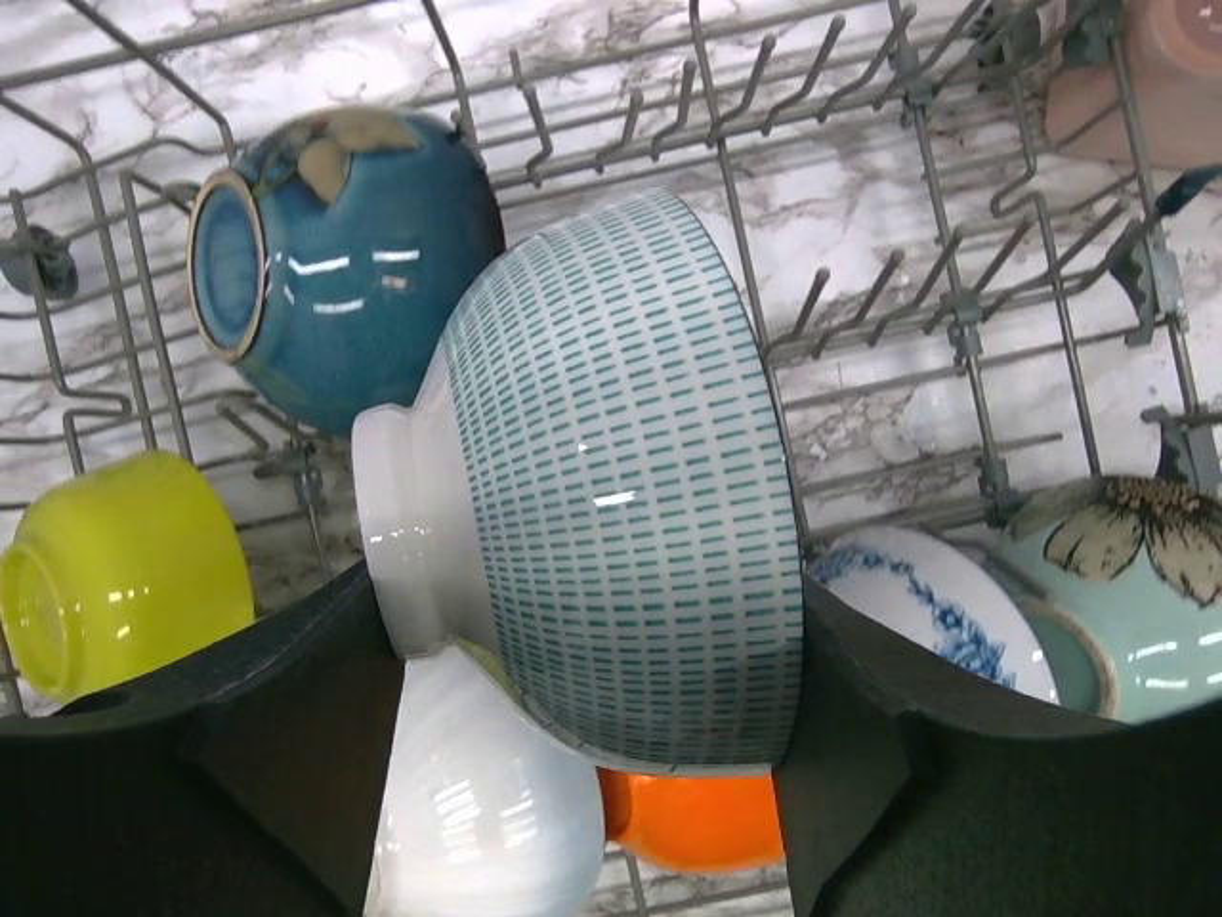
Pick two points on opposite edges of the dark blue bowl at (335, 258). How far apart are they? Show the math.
Physical span ≈ 10.7 cm
Edge pixels: (251, 386), (416, 111)
Apparent span = √((416 - 251)² + (386 - 111)²) = 321 px
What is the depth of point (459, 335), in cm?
12.2
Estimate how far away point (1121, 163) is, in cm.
35.7
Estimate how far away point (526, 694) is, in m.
0.117
